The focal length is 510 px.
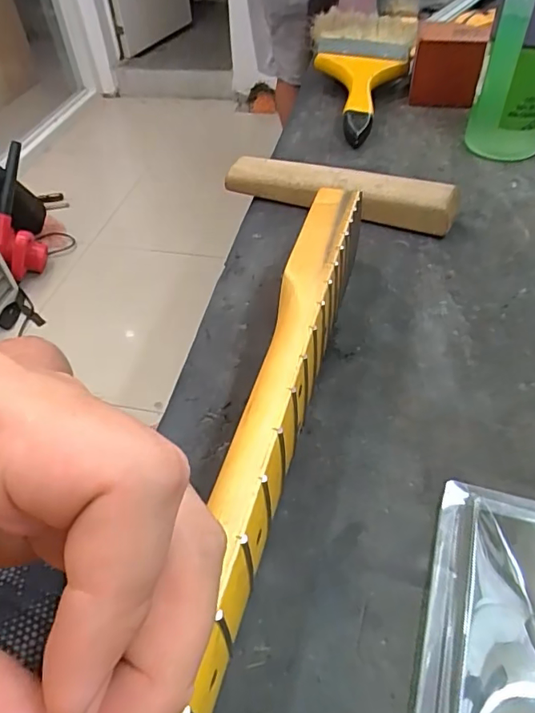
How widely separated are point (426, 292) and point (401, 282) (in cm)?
1.8

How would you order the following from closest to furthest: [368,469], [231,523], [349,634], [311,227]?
[231,523] → [349,634] → [368,469] → [311,227]

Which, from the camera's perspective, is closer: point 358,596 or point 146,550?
point 146,550

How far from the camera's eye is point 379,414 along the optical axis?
0.265 metres

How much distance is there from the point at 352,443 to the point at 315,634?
3.52 inches

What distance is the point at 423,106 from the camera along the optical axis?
1.701 feet

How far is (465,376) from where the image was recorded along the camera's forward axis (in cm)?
28.3

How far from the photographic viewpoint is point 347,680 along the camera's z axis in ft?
0.618

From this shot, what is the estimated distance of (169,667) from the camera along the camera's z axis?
0.366 ft

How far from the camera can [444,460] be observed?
0.806ft

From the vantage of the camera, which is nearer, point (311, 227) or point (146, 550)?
point (146, 550)

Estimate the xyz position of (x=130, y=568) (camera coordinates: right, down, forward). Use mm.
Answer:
(-27, 41, 99)

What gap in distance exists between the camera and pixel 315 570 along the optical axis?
21.5cm

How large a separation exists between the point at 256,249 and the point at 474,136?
0.232 metres

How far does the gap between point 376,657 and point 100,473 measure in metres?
0.151

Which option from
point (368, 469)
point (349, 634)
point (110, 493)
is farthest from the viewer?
point (368, 469)

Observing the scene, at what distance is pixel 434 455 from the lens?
24.9 centimetres

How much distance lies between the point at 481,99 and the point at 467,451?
1.072ft

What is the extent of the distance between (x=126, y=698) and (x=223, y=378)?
0.189 meters

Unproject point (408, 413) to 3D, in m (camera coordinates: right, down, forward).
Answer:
(0.073, 0.030, 0.266)

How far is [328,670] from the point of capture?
0.190 m

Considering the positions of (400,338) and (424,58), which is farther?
(424,58)

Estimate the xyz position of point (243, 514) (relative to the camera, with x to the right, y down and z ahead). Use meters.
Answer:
(-0.008, 0.054, 0.174)
